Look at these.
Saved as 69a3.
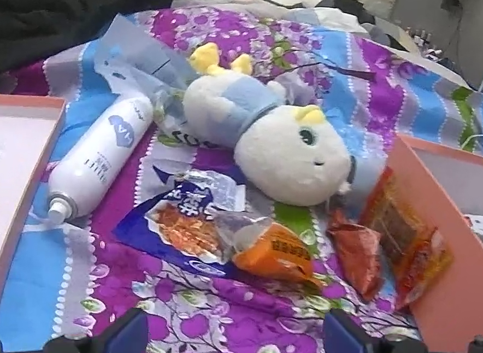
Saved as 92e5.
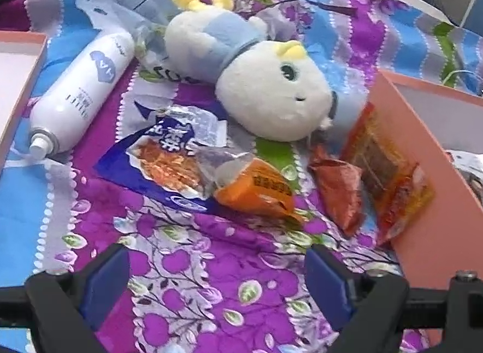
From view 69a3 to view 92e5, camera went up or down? down
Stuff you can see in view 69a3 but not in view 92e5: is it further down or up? up
